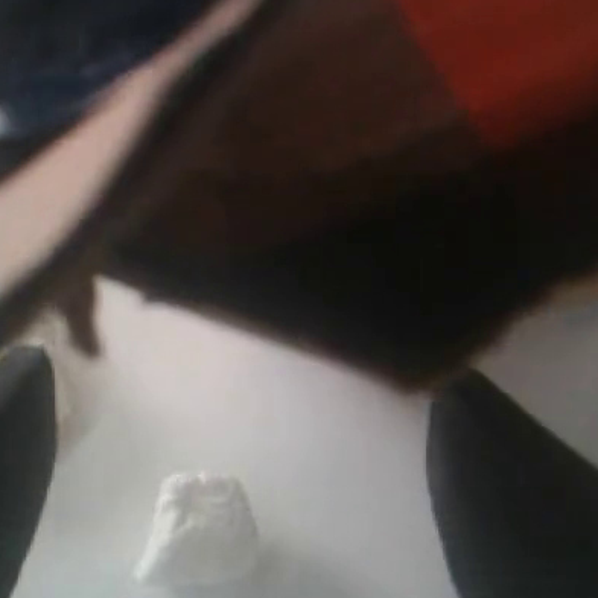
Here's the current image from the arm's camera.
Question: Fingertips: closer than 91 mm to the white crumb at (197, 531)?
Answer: Yes

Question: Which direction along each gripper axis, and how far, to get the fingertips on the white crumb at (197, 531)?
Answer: Left 9 mm, then down 38 mm, then forward 14 mm

